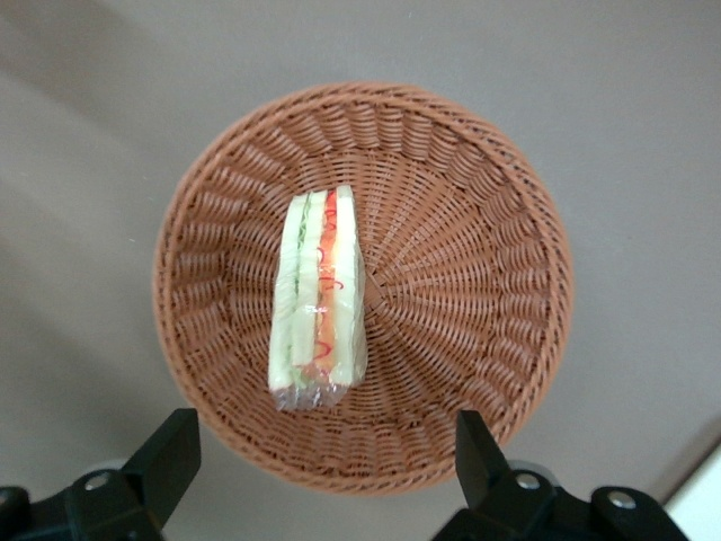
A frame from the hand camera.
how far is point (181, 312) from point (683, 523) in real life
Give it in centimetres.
Best guess: 44.6 cm.

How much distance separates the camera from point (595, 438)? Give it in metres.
0.365 m from the camera.

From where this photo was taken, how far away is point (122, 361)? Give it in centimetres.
I'd say 37.8 cm.

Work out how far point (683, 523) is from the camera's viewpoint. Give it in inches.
It's roughly 14.5 in from the lens.

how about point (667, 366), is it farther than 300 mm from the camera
yes

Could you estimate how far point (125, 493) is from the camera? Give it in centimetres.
10.1 cm from the camera.

